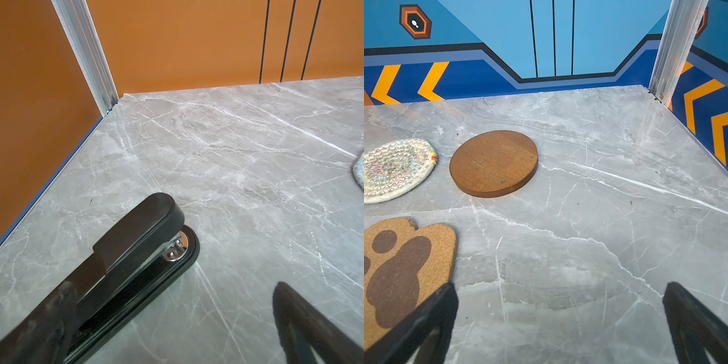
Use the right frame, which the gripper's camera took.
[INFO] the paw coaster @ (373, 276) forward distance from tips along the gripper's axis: 2.2 in.
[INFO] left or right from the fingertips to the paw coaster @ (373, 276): Left.
